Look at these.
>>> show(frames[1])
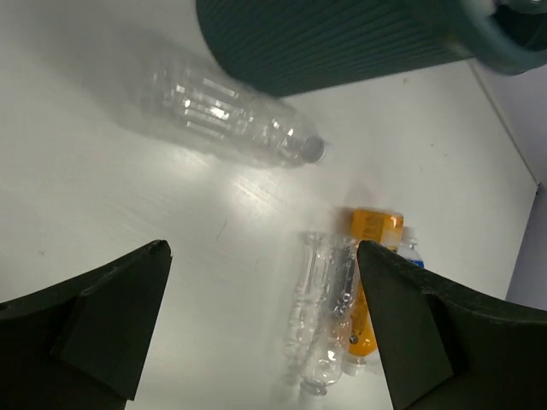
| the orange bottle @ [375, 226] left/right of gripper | Right. |
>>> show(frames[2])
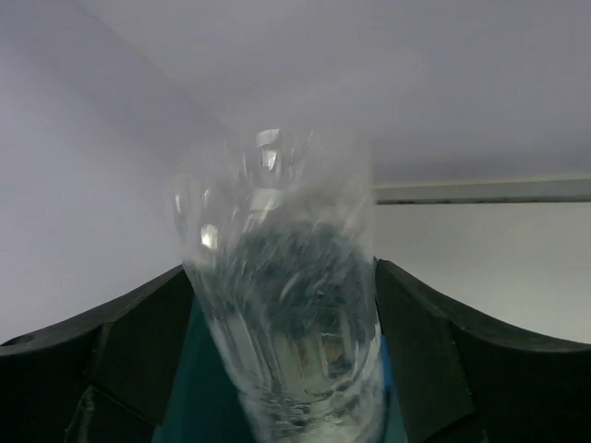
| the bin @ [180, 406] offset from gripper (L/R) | Left by 8.7 cm. |
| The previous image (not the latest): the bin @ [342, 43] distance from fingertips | 14.5 cm. |
